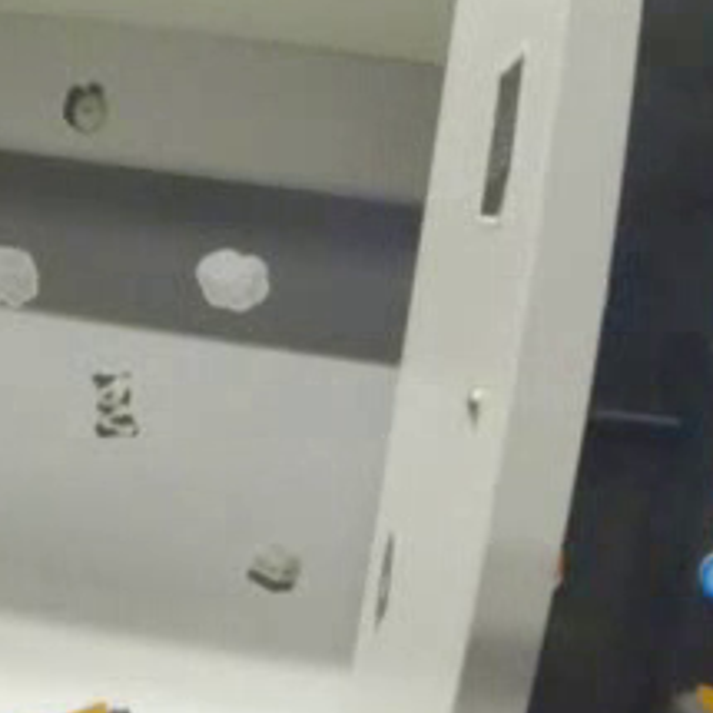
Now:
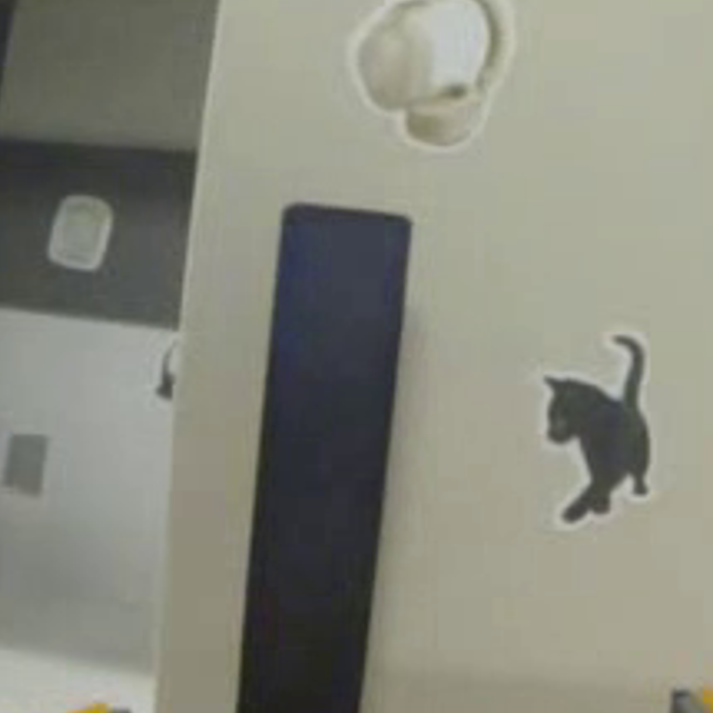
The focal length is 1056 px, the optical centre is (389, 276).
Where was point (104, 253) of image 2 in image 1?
out of view
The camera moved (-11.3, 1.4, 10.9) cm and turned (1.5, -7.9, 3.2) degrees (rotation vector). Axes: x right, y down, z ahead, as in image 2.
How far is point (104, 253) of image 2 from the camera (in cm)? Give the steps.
Match in image 1: out of view, so can't triangulate
Depth ≈ 67.8 cm
